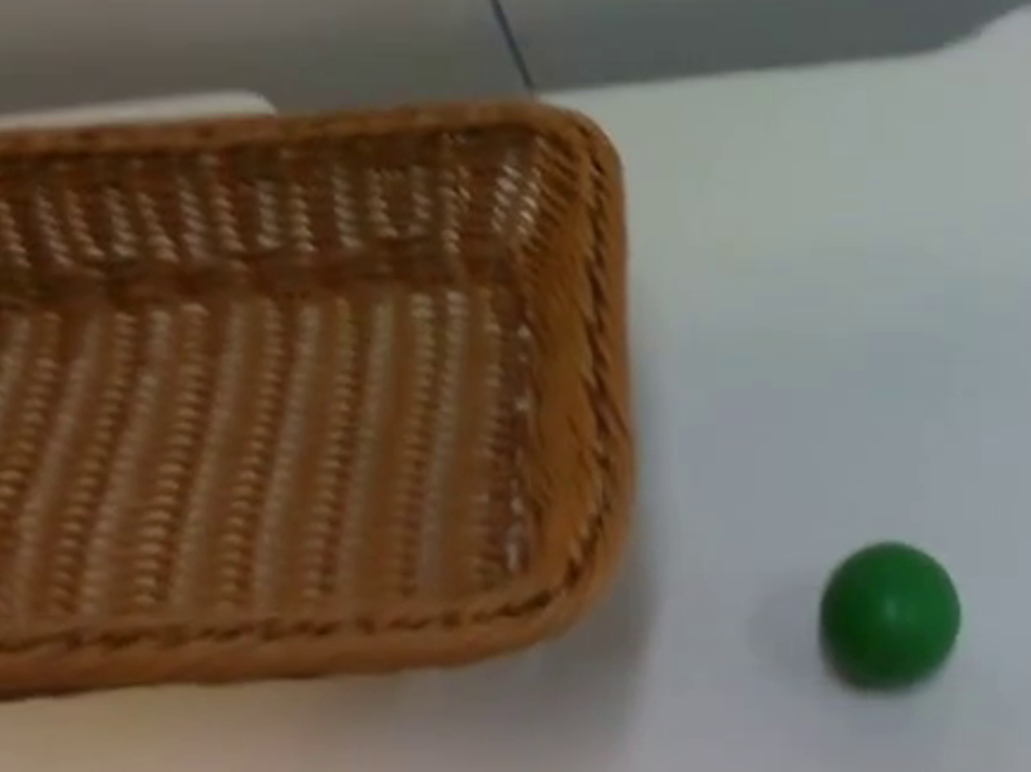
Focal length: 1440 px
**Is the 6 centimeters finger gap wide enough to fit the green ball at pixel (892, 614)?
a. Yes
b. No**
a. Yes

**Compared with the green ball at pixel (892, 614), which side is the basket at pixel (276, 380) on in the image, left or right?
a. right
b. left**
b. left

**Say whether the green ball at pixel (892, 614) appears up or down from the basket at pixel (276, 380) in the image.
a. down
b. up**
a. down

